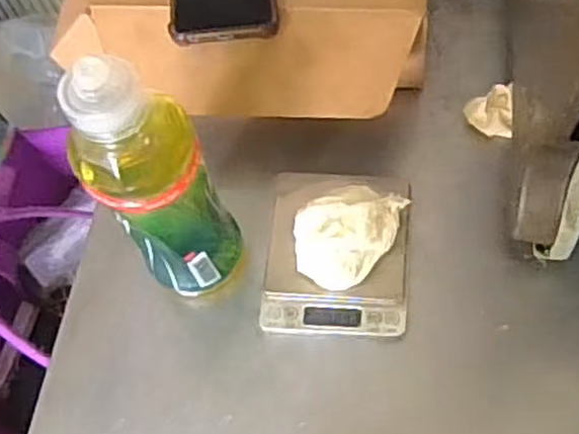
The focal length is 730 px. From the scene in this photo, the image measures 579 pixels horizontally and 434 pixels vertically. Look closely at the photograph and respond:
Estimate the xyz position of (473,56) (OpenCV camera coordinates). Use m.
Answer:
(0.156, -0.136, 0.610)

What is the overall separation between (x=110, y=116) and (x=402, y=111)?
0.968 ft

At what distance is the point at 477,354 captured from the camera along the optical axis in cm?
50.2

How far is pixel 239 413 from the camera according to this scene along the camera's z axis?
0.499m

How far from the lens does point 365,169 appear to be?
0.581 metres

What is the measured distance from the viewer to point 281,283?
530mm

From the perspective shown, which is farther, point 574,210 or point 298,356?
point 298,356

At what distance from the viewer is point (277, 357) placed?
51.6 centimetres

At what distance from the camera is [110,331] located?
21.34 inches

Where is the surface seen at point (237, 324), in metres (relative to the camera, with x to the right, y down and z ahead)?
(-0.037, 0.079, 0.535)

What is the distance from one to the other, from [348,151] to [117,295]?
21.1cm

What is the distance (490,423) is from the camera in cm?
48.2

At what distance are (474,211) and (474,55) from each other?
0.490 ft

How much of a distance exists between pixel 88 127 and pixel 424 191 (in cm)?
28.0

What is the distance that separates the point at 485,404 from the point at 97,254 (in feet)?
1.017

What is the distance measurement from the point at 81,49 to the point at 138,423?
0.957 ft

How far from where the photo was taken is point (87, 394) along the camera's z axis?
52.2 centimetres

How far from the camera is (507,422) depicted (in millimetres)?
481

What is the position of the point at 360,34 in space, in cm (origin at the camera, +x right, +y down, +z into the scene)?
(5.4, -13.5, 54.1)
